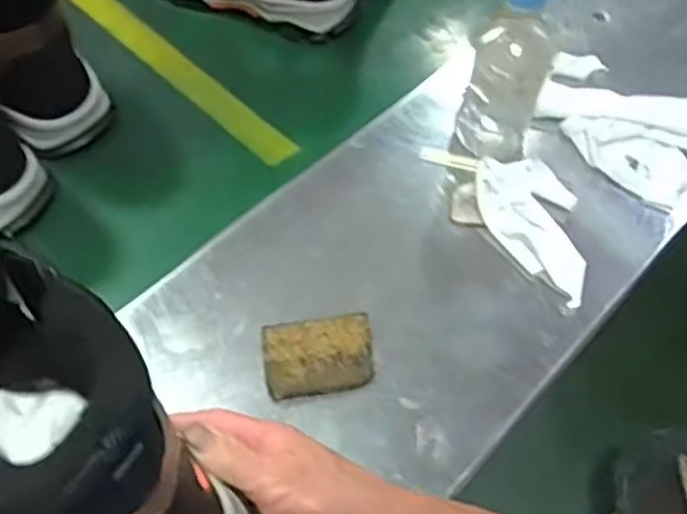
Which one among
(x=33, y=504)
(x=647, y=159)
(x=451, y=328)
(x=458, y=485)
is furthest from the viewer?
(x=647, y=159)

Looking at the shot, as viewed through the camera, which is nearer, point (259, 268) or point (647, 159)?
point (259, 268)

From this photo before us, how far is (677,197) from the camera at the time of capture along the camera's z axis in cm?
55.9

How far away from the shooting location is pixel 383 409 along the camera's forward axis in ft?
1.556

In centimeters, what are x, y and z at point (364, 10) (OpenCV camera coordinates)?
(2.0, -23.9, 70.2)

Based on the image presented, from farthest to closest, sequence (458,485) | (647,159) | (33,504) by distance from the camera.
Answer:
(647,159), (458,485), (33,504)

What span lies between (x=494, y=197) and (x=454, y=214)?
0.033 meters

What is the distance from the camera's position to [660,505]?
3.119ft

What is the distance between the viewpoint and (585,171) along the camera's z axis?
22.49 inches

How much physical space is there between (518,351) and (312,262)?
0.158 meters

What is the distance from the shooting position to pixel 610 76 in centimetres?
65.4

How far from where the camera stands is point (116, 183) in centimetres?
59.3

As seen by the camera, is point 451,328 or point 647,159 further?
point 647,159

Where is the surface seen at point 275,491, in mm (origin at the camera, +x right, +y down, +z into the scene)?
(-34, 118, 380)

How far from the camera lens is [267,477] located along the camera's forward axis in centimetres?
37.9

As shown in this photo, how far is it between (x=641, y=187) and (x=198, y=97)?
14.85 inches

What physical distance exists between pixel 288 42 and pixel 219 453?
1.358 ft

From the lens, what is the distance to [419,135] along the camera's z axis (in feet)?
1.947

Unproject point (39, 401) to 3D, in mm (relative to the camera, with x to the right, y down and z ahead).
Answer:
(-155, 73, 389)

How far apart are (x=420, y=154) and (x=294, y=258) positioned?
0.451 ft

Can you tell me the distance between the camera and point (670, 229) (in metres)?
0.543

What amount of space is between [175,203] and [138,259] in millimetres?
55

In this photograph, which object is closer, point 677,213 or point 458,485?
point 458,485
